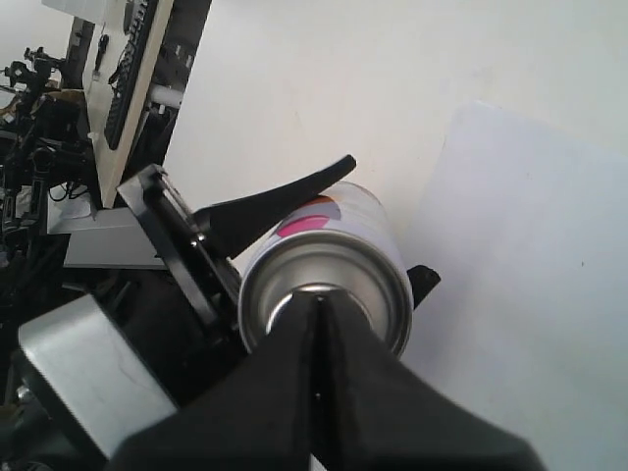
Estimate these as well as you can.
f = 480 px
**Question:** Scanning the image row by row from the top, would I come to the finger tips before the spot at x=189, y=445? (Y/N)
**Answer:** Y

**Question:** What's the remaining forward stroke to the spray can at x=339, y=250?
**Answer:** Approximately 25 mm

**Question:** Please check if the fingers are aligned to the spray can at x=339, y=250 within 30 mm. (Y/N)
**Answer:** Y

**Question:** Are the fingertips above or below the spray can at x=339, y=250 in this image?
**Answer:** Below

